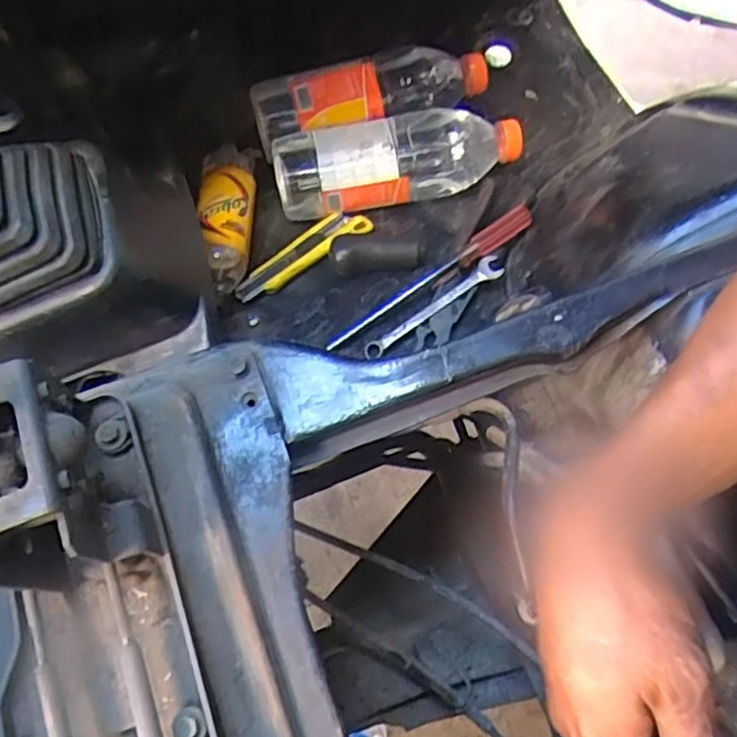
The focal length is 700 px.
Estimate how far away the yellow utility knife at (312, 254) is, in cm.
71.6
